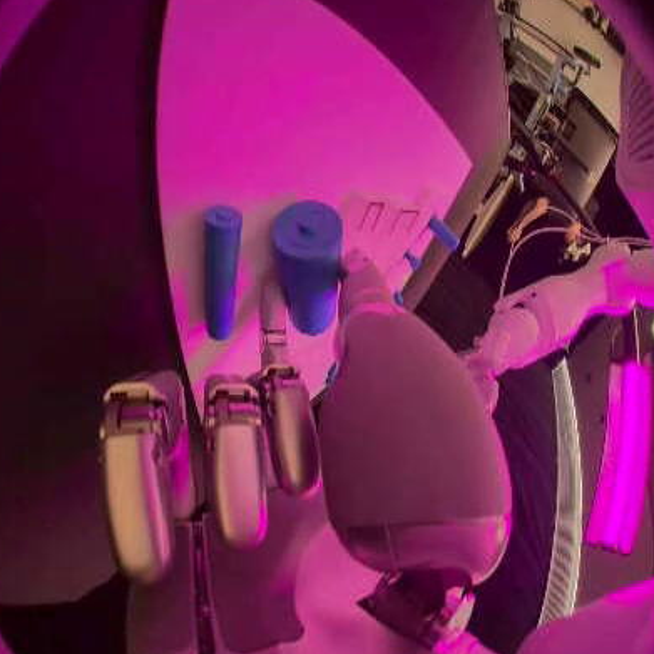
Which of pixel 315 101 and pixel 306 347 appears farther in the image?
pixel 306 347

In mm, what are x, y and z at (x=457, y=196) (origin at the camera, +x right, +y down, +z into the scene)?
(218, -179, 322)

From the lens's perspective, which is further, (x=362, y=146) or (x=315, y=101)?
(x=362, y=146)

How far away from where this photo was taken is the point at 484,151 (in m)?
0.295

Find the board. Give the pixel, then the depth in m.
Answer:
(256, 102), 0.067 m

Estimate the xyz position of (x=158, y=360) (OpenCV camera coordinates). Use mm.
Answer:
(-93, 13, 102)

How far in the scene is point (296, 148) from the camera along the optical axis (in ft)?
0.297

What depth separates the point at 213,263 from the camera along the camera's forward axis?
0.080 m

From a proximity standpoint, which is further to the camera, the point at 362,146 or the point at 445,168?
the point at 445,168

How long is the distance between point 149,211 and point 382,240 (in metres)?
0.153

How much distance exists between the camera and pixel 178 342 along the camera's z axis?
105mm

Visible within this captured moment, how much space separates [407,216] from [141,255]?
176mm

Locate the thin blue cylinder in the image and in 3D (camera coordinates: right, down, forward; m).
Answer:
(223,268), at (-0.040, -0.019, 0.082)

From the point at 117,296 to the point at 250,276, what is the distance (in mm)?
66

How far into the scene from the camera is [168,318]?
96 millimetres

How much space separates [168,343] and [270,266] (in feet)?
0.217

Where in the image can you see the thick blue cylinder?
(310, 260)

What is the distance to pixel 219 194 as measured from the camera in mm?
79

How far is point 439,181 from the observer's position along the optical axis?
224 millimetres

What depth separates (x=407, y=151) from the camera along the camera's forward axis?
0.484ft
